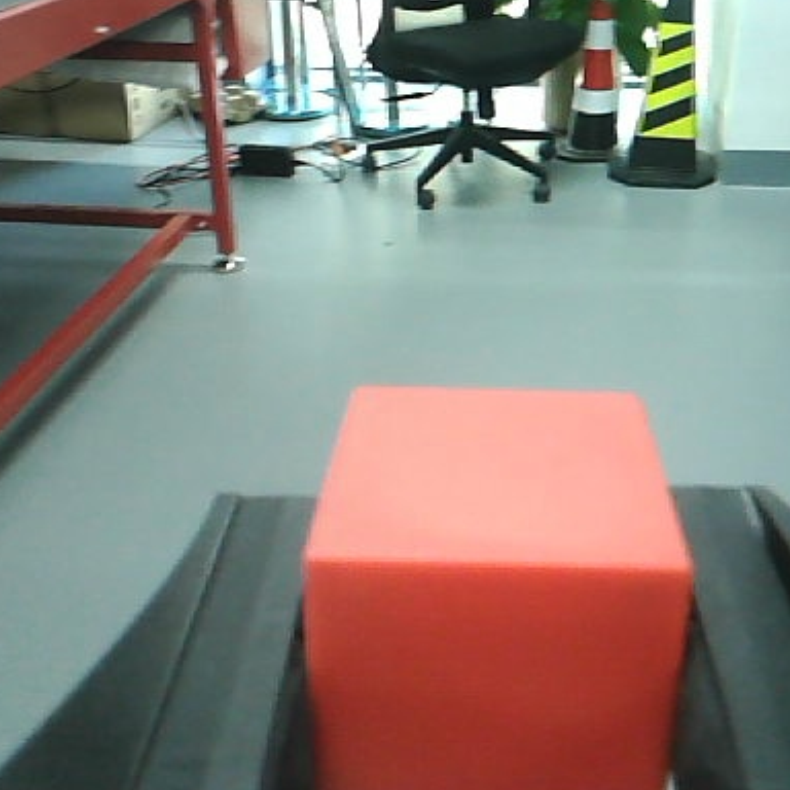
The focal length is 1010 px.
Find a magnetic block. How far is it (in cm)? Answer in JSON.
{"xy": [500, 591], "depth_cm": 8.6}
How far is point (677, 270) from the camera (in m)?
2.565
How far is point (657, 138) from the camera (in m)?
3.163
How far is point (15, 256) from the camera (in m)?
2.666
